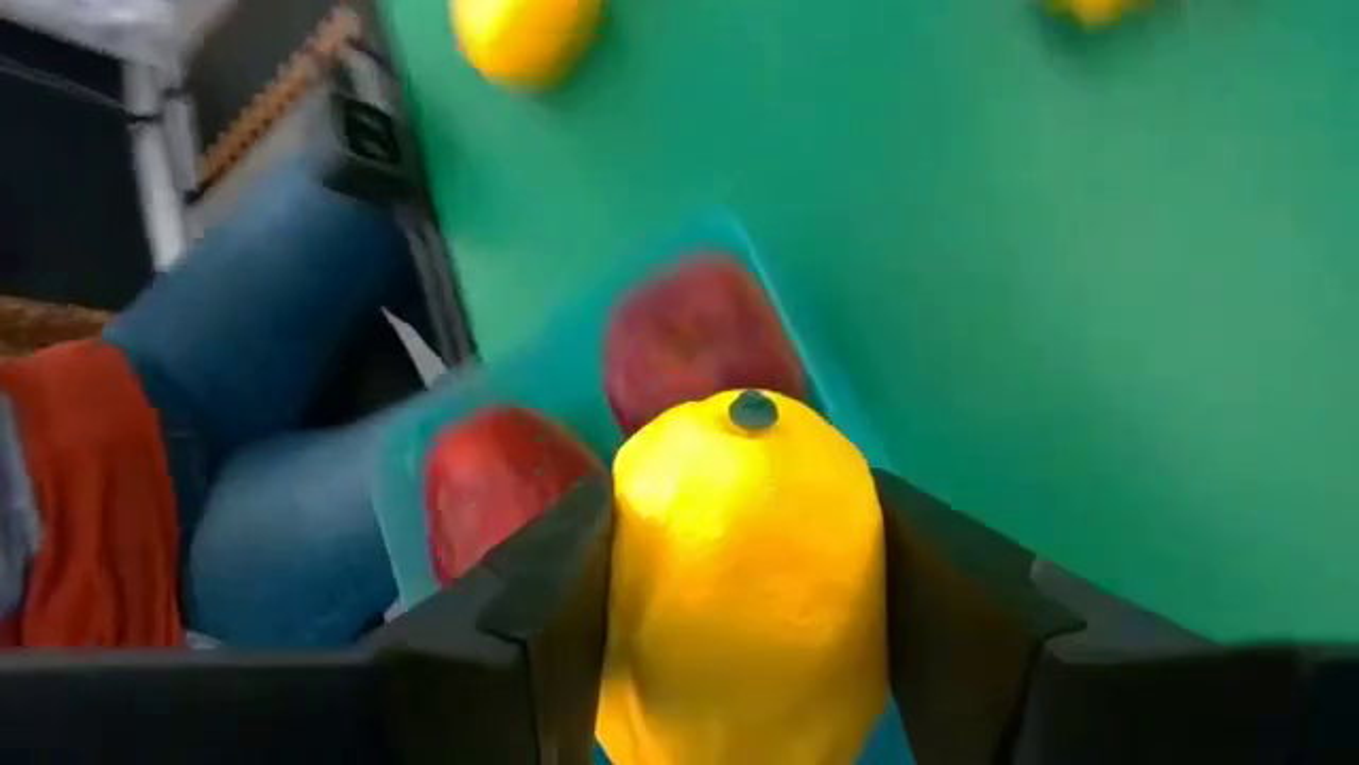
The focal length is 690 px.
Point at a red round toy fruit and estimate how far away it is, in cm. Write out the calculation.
Position in the image: (506, 464)
Opposite edges: (427, 522), (560, 426)
Size in the image = √((560 − 427)² + (522 − 426)²) = 164 px
Physical size ≈ 6.0 cm
Distance = focal length × physical size / size in the image = 690 × 6.0 / 164 = 25.2 cm
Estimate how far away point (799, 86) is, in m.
0.270
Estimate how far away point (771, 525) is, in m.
0.083
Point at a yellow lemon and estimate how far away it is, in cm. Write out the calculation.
Position in the image: (521, 35)
Opposite edges: (459, 43), (587, 43)
Size in the image = 587 − 459 = 128 px
Physical size ≈ 5.7 cm
Distance = focal length × physical size / size in the image = 690 × 5.7 / 128 = 30.7 cm
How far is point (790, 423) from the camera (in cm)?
9.3
